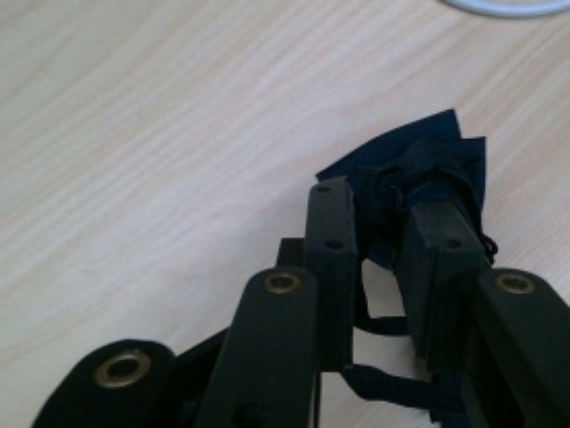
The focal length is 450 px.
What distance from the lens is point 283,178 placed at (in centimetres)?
19.7

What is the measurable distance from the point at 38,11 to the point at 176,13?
68 mm

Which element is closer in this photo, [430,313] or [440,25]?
[430,313]

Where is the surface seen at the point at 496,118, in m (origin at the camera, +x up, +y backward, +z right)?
(0.043, -0.193, 0.096)

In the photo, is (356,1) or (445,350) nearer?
(445,350)

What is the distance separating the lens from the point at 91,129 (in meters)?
0.21

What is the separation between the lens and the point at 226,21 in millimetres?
222

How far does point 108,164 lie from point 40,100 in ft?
0.16

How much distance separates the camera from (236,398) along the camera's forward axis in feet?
0.18

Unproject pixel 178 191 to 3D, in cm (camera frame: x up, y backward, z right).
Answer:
(1.0, -20.1, -4.5)

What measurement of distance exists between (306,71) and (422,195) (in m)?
0.12

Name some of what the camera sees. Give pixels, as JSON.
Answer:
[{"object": "thin dark strap", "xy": [385, 381]}, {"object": "dark bow tie", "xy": [422, 172]}]

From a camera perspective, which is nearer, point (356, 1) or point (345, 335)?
point (345, 335)

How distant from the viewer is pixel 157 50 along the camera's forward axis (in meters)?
0.22

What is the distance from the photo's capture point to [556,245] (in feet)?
0.58

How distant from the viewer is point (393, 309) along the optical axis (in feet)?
0.59

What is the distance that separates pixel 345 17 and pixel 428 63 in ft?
0.15

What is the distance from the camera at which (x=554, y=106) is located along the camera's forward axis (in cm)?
19.2
